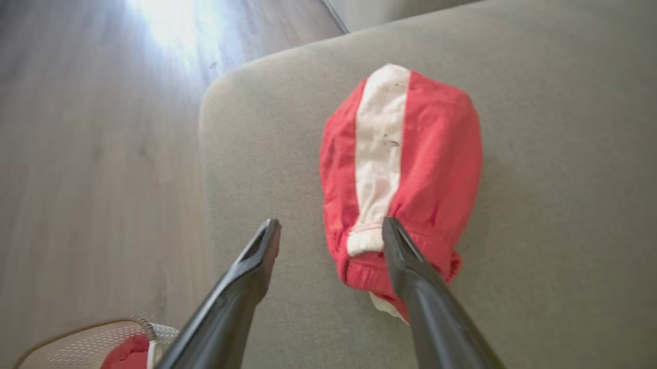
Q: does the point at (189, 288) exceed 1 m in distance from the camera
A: No
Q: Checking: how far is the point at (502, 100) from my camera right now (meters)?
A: ~0.298 m
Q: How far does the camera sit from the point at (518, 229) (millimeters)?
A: ~223 mm
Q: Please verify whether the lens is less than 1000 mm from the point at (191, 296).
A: Yes
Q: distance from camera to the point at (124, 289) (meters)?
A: ~0.595 m
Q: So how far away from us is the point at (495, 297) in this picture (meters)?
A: ~0.200 m
